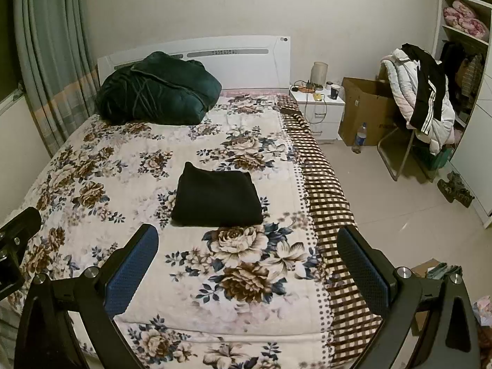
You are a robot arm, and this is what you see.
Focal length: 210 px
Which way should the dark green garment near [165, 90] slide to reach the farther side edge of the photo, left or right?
right

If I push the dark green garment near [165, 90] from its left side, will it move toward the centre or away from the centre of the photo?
toward the centre

